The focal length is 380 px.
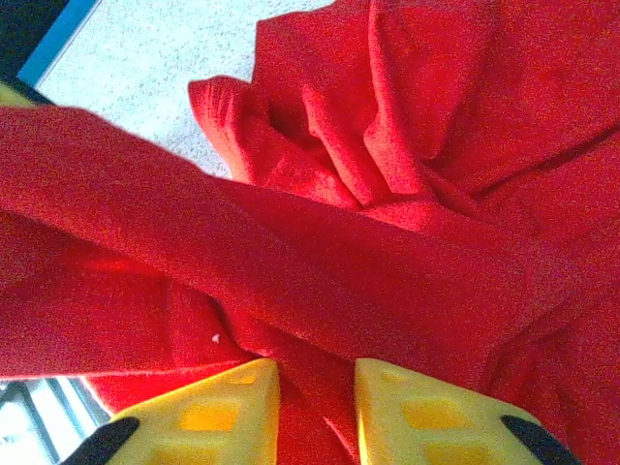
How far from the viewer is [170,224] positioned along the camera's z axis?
76 millimetres

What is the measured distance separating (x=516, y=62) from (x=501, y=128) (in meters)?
0.04

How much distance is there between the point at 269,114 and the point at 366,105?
6.4 cm

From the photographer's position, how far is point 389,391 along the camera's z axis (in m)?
0.07

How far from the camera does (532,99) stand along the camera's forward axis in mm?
217

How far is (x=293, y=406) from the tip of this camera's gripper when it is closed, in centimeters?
1.0

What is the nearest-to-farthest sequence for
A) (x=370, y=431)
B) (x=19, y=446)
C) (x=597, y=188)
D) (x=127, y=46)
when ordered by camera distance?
1. (x=370, y=431)
2. (x=597, y=188)
3. (x=19, y=446)
4. (x=127, y=46)

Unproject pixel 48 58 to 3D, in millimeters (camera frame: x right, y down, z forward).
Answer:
(-397, -269, 568)

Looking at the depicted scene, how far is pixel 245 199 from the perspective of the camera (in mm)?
98

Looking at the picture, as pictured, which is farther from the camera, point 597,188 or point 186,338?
point 597,188

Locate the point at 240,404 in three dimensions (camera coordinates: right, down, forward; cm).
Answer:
(-1.3, 3.1, 6.9)

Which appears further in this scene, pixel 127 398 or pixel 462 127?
pixel 462 127

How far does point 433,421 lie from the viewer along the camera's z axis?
0.238ft

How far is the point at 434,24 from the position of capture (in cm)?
20.8

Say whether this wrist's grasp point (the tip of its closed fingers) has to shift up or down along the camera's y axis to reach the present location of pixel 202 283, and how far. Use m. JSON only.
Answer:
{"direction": "up", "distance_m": 0.025}

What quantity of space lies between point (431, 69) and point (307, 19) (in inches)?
3.99

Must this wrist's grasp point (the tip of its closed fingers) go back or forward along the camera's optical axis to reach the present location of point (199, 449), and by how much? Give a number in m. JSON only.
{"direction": "back", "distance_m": 0.035}

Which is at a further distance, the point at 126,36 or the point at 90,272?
the point at 126,36

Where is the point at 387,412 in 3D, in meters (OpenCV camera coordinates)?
(0.013, 0.030, 0.065)

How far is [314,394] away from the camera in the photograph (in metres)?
0.09

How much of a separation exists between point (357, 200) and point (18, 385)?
1.158 ft

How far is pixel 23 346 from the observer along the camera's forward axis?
75 mm

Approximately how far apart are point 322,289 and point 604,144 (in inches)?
7.04

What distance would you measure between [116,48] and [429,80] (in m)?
0.41

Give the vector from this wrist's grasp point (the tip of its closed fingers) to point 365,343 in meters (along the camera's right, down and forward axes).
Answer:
(0.012, -0.007, 0.004)

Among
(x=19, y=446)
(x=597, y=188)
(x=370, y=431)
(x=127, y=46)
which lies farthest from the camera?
(x=127, y=46)

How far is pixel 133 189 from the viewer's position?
0.243ft
